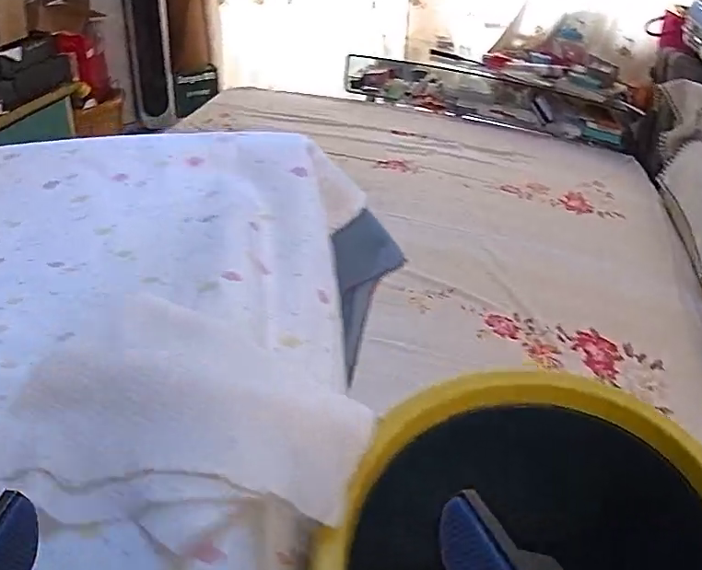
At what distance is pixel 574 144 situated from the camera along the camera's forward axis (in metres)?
2.117

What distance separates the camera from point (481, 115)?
2.256m

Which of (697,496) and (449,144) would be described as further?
(449,144)

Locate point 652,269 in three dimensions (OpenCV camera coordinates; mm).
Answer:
(823, -63, 1380)

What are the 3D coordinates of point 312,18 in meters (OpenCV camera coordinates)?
(-0.132, -1.280, 2.513)

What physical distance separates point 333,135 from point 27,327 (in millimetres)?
1790

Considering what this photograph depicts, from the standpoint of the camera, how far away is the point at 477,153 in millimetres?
1892

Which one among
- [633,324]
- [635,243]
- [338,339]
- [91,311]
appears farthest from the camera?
[635,243]

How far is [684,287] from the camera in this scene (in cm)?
132.6

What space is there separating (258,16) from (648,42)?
1.847 m

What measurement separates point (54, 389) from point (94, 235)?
0.406 ft

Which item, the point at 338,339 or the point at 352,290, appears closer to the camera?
the point at 338,339

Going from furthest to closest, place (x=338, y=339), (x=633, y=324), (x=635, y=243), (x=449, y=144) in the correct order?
(x=449, y=144) > (x=635, y=243) > (x=633, y=324) > (x=338, y=339)

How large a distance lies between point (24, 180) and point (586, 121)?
2249 mm

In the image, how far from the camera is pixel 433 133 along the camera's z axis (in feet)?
6.634

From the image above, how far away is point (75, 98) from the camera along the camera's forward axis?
198.2 cm

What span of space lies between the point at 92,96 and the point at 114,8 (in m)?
0.414

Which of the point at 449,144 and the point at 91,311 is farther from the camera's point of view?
the point at 449,144

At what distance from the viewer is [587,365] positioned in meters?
1.043

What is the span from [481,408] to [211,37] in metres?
2.739

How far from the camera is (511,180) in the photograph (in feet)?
5.658

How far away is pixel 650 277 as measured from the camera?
53.05 inches

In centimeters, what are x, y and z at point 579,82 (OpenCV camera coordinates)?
(98.8, -85.8, 215.5)
